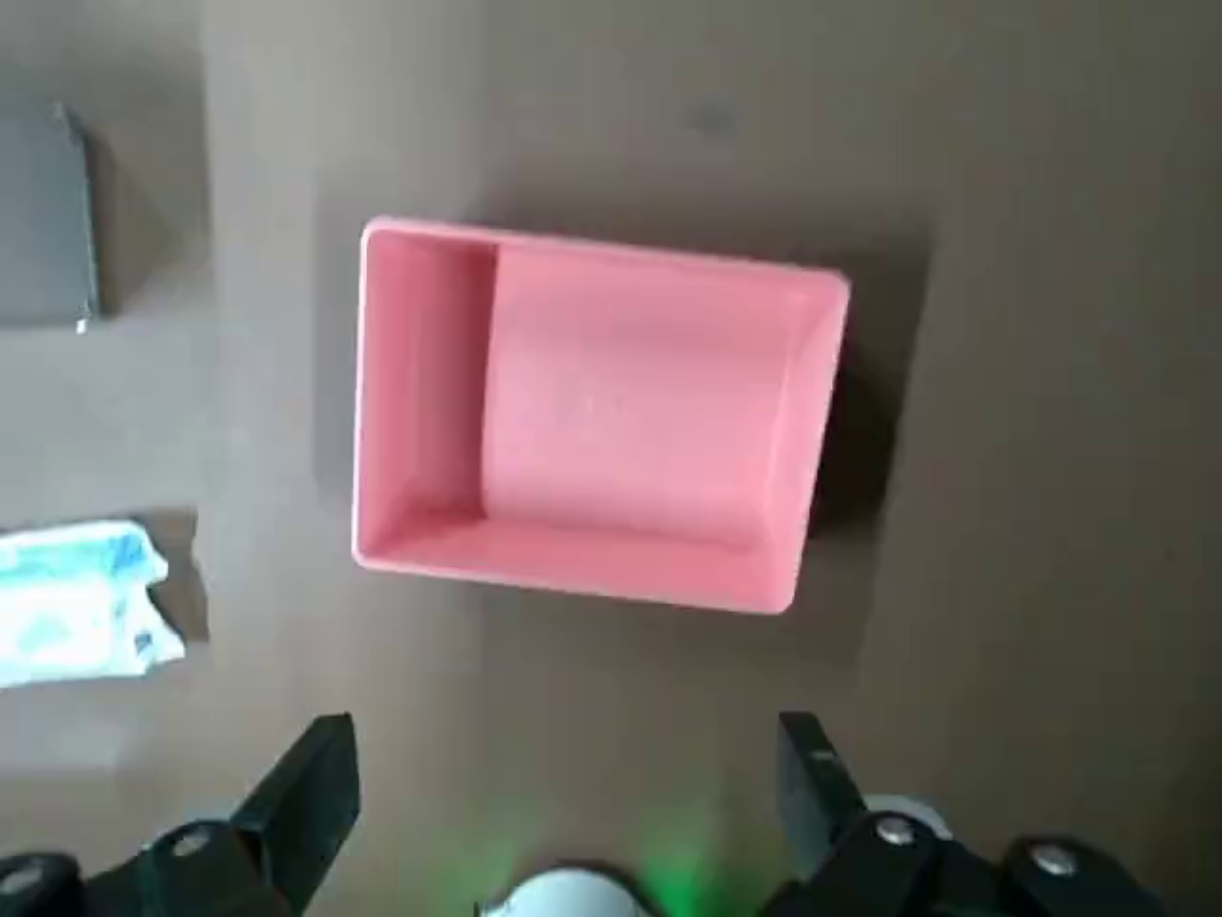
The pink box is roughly 32 centimetres across.
